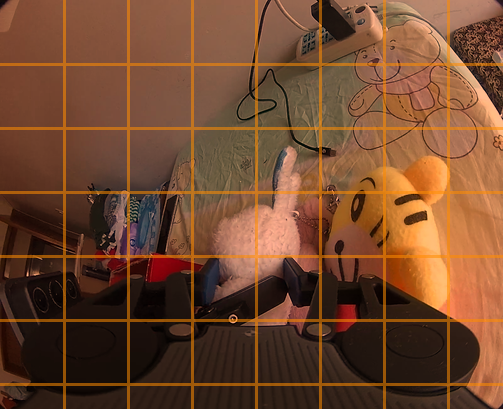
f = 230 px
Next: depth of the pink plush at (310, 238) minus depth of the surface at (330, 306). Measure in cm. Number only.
13.3
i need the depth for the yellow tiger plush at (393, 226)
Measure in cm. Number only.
11.6
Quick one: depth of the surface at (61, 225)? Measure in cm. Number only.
193.5
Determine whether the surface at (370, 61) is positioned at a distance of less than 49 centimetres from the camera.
Yes.
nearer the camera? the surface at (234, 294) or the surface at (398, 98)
surface at (234, 294)
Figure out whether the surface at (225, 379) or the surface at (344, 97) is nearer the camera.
surface at (225, 379)
